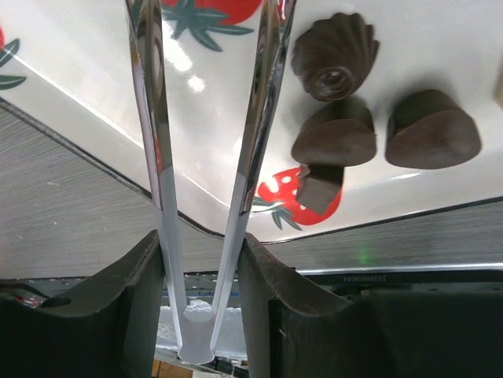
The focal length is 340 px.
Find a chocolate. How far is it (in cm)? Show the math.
Pixel: (434, 142)
Edges: (433, 90), (433, 168)
Apparent size = 168 − 90 = 78 px
Actual size ≈ 3.1 cm
Distance from the camera = focal length × actual size / apparent size = 340 × 3.1 / 78 = 13.5 cm
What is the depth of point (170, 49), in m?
0.133
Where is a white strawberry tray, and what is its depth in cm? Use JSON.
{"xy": [445, 38], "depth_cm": 11.1}
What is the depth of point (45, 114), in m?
0.163
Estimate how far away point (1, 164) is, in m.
0.238
